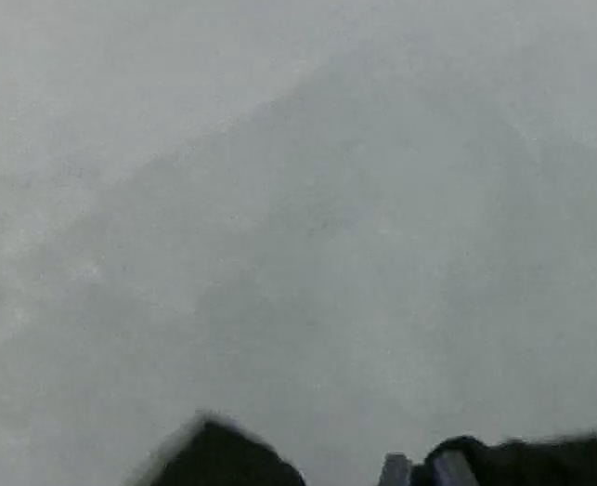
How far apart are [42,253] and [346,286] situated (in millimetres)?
115

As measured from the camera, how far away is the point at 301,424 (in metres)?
0.186

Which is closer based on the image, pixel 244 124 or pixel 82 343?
pixel 82 343

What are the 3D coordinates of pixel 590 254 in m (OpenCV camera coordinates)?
(0.102, 0.003, 0.227)

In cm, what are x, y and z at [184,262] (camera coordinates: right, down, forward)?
(-4.0, 0.6, 23.6)

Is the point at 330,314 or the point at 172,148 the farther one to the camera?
the point at 172,148

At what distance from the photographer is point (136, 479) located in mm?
177

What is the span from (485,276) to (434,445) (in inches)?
2.68

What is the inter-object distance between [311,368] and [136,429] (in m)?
0.055

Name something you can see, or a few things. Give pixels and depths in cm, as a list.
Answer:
- grey bed [380,116]: 29.5 cm

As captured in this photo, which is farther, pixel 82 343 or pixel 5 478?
pixel 82 343

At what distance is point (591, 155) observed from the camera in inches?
10.56

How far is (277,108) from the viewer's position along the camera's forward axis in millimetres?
304

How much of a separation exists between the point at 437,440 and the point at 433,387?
0.018 meters

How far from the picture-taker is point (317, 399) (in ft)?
0.630

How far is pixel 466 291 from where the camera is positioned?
21.8 centimetres

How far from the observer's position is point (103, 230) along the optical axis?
9.94 inches

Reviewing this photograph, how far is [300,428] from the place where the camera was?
0.186m
